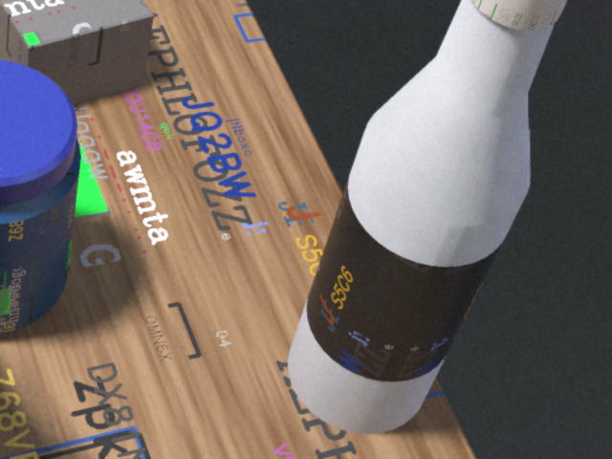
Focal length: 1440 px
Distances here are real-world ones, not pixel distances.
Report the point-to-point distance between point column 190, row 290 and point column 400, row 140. Approx. 16.8cm
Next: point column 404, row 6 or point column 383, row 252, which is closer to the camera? Point column 383, row 252
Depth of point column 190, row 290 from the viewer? Approx. 61.1cm
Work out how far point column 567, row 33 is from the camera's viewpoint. Approx. 171.0cm
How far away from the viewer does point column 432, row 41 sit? Approx. 165.4cm
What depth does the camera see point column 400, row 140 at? Approx. 47.4cm
